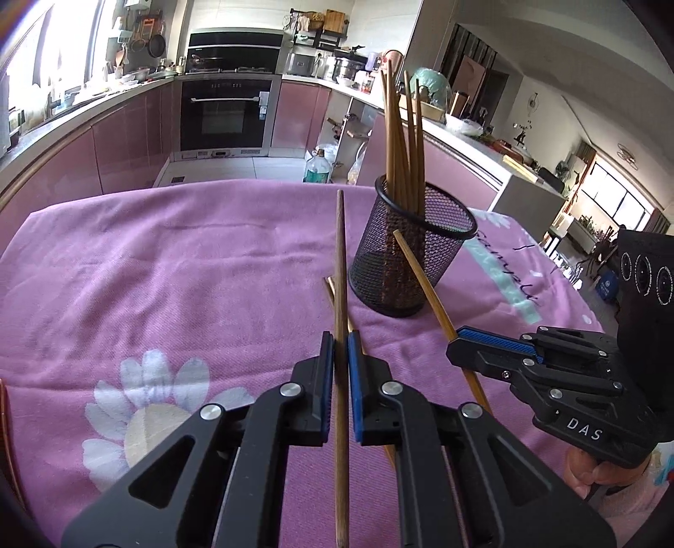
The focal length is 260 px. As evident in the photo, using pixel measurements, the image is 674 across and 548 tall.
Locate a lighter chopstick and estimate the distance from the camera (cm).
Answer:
[421,274], 16.0 cm

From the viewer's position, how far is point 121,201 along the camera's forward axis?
0.713ft

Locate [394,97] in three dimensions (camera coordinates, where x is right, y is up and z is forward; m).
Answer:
(0.046, 0.147, 0.178)

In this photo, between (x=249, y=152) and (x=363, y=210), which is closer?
(x=363, y=210)

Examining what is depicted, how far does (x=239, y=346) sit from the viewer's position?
6.43 inches

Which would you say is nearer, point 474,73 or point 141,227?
point 141,227

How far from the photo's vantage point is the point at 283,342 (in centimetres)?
17.5

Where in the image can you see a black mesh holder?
(418, 251)

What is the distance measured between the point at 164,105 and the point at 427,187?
2010 millimetres

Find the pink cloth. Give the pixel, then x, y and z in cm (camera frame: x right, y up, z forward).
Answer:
(169, 274), at (-14.3, -0.2, 18.5)

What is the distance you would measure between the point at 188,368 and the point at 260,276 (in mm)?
99

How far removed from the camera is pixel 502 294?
0.280 meters

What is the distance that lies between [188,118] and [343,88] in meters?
1.241

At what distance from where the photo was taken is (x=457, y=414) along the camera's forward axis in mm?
65

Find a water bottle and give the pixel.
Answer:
[318,167]

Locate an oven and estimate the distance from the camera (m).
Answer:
[228, 114], 1.666 m

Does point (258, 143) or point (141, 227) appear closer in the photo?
point (141, 227)

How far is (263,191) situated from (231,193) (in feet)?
0.129

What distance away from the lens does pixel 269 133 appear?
193.4 cm

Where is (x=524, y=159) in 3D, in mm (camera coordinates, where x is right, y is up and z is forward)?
(1549, 938, 1599)

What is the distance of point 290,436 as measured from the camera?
6.6cm

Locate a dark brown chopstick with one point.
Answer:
[341,253]

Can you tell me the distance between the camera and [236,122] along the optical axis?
1.752 metres
